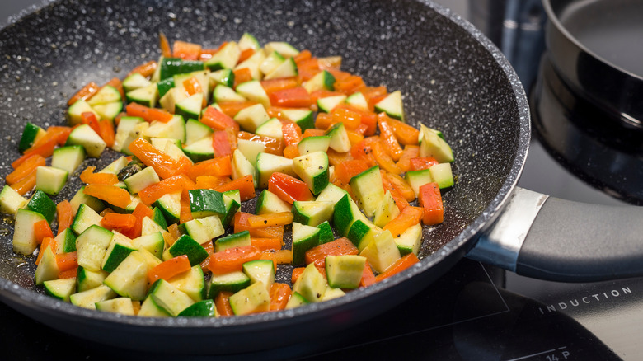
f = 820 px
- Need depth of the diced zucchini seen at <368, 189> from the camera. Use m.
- 0.400 m
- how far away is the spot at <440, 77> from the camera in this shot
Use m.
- 0.460 m
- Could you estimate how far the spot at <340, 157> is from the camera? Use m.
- 0.426 m
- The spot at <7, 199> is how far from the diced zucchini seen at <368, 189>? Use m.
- 0.178 m
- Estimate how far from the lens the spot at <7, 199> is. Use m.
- 0.403 m
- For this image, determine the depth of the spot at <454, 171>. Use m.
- 0.425 m
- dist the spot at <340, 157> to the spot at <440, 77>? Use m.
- 0.081 m
